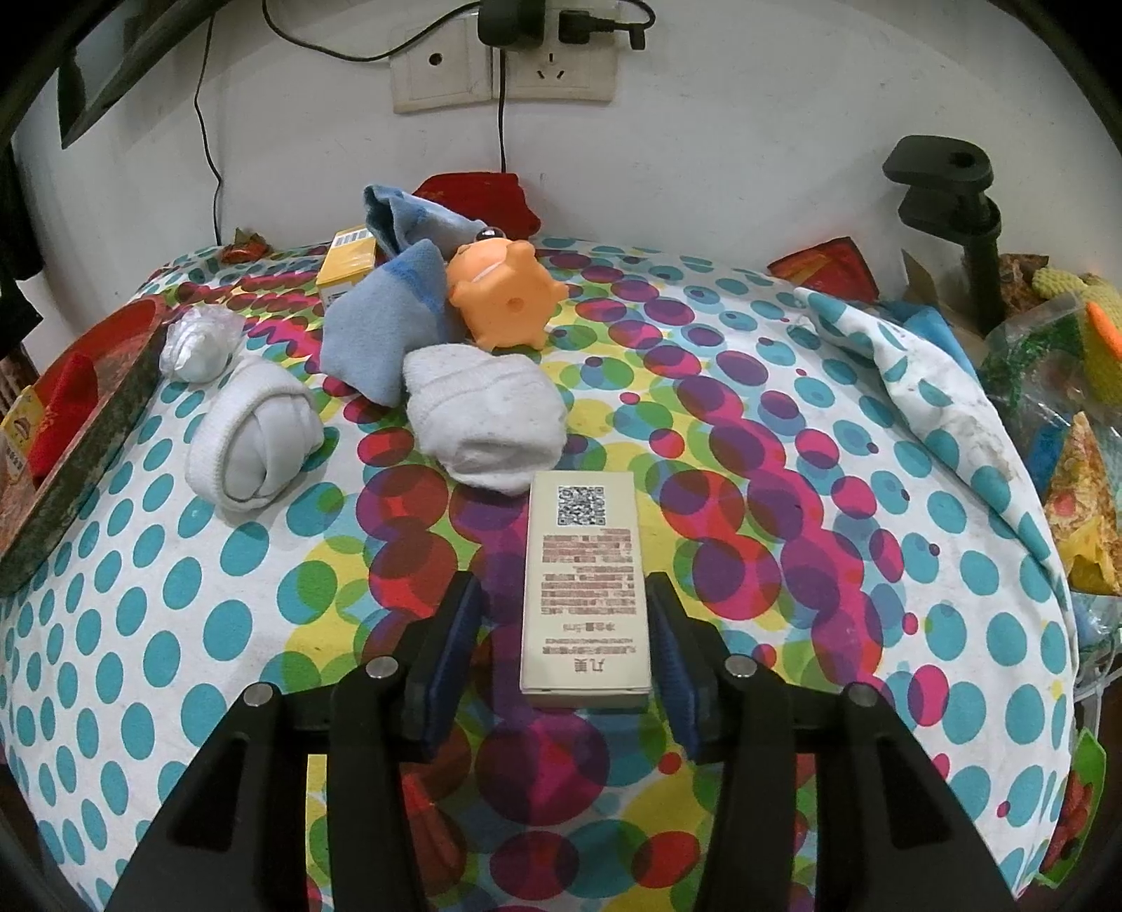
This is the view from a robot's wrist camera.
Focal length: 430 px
the cream carton width, estimated: 3cm.
dist the cream carton at [585, 593] to the blue sock at [393, 316]: 13cm.
nearer of the blue sock and the cream carton: The cream carton.
the orange rubber toy z distance from camera: 17cm.
